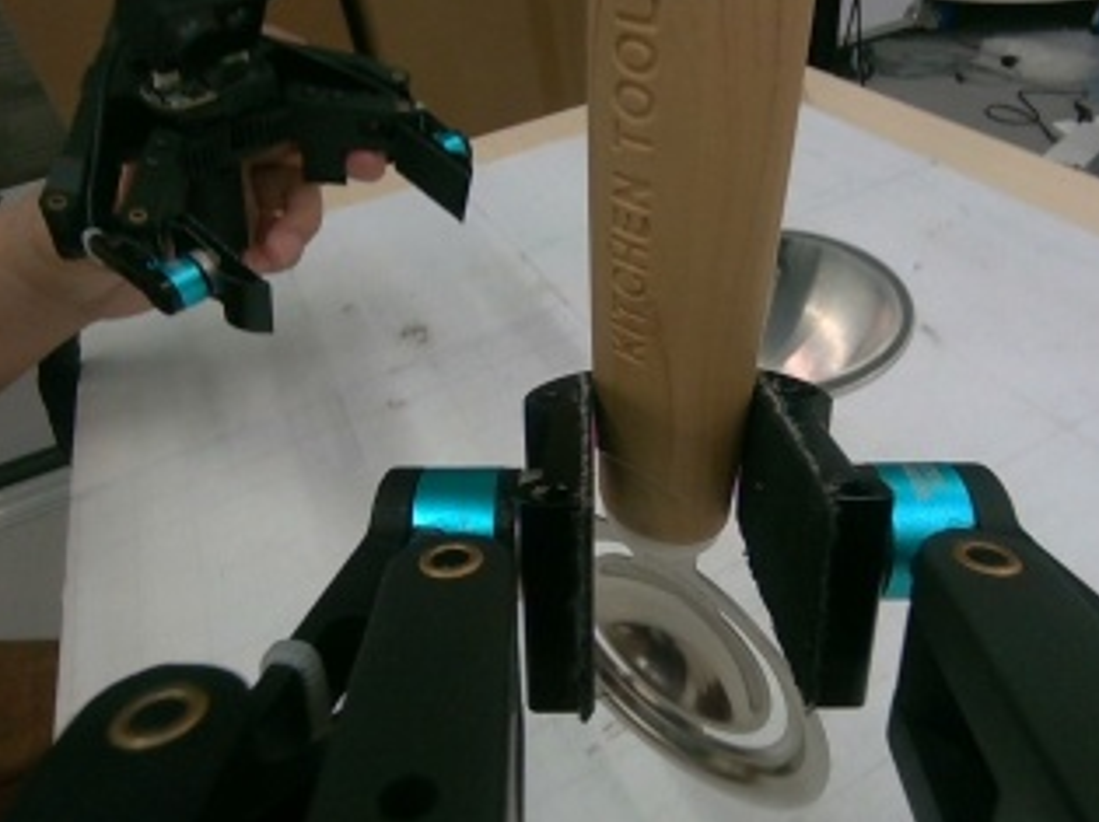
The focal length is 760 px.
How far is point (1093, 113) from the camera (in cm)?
191.5
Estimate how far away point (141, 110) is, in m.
0.270
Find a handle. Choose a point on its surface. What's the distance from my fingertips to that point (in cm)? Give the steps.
Where the fingertips would meet: pixel (650, 452), depth ~ 11.2 cm
Handle: pixel (698, 50), depth ~ 7.4 cm
Ahead = object depth - fingertip depth = 7.4 - 11.2 = -3.8 cm
Right of the fingertips ~ 0.2 cm
Down from the fingertips ~ -4.2 cm
Distance = sqrt(ahead**2 + right**2 + down**2) = sqrt((-3.8)**2 + 0.2**2 + (-4.2)**2) = 5.7 cm
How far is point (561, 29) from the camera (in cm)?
179.1
